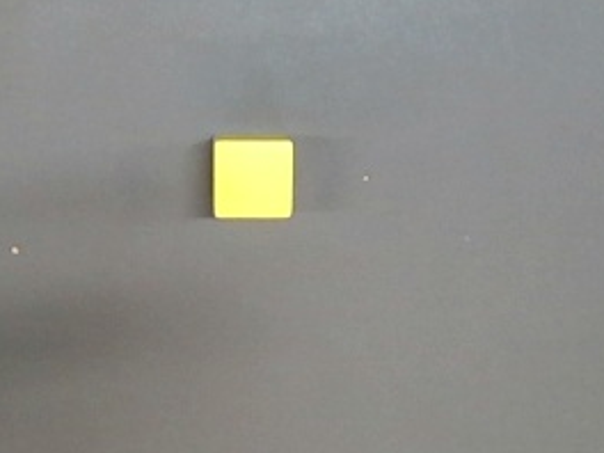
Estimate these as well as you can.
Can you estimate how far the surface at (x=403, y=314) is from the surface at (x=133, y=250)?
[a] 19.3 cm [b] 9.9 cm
[a]
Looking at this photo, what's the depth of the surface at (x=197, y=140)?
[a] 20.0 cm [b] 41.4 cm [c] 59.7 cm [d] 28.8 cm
[c]
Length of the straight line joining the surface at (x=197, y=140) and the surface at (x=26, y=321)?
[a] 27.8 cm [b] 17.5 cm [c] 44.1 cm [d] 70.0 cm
[b]
